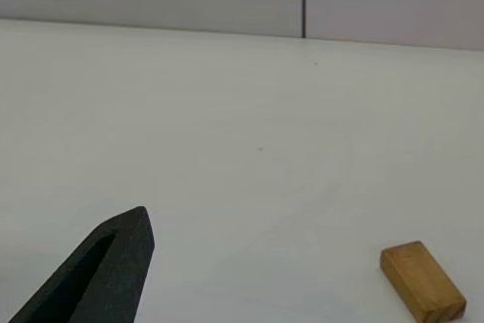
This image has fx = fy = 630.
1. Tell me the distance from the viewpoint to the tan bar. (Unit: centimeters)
Approx. 36.9 cm.
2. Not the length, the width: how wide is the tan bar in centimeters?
Approx. 3.2 cm.
